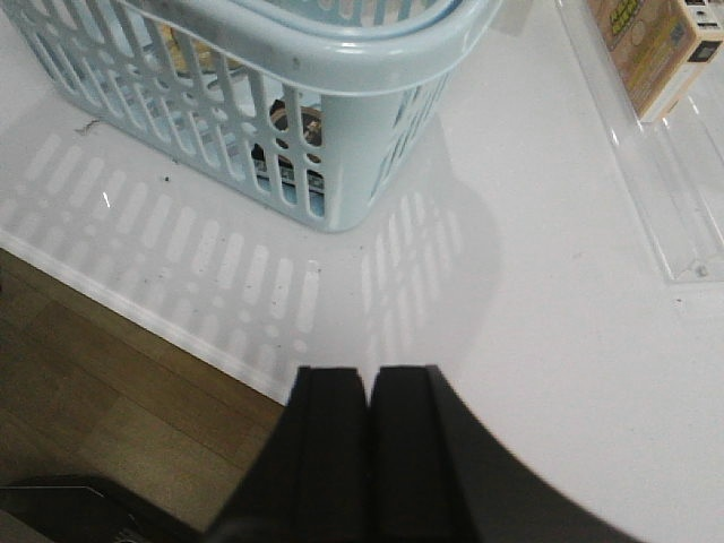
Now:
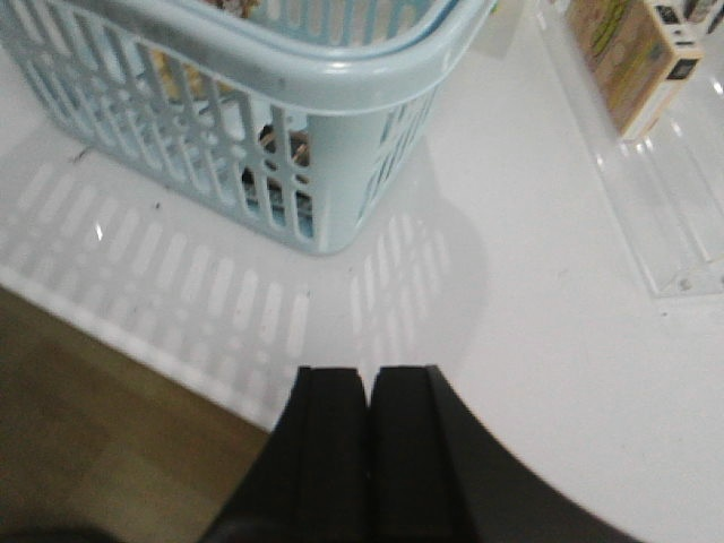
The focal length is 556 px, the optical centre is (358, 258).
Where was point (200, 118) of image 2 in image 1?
[209, 92]
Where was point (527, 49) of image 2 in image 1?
[548, 22]
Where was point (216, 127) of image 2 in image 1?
[226, 102]
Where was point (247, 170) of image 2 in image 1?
[257, 146]
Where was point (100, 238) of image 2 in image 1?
[108, 209]
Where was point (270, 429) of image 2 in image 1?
[277, 405]
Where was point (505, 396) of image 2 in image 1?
[510, 379]
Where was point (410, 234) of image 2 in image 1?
[420, 214]
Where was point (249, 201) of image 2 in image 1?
[259, 177]
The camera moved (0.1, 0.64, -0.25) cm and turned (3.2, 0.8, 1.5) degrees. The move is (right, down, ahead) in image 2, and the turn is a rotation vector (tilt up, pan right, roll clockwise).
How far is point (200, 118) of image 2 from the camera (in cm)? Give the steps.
In image 1: (209, 92)
Lens distortion: small
Without the rotation = (209, 92) rotated by (-3.2, -0.8, -1.5) degrees = (199, 129)
Parallax in y = 129 − 118 = 11 px
Pixels from centre = 129 − 258 = -129 px
Depth = (focal length × move down − pixels from centre × move ahead) ÷ parallax = (556 × 0.64 − (-129) × (-0.25)) ÷ 11 = (355.84 − 32.25) ÷ 11 = 323.59 ÷ 11 = 29.4 cm
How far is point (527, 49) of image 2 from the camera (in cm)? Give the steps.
In image 1: (548, 22)
Lens distortion: small
Without the rotation = (548, 22) rotated by (-3.2, -0.8, -1.5) degrees = (530, 54)
Parallax in y = 54 − 49 = 5 px, too small to triangulate
Estimated depth ≈ 51.5 cm
